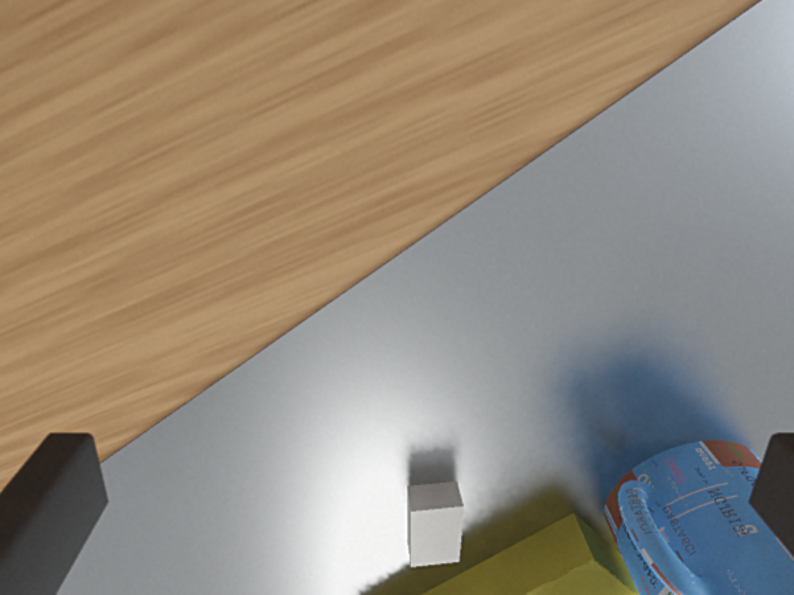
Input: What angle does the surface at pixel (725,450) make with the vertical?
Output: 2°
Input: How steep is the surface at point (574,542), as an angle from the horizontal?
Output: 90°
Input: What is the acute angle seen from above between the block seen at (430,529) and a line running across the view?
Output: 90°
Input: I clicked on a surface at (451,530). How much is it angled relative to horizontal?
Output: 0°
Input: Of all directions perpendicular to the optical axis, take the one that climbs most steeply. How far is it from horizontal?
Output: 36°
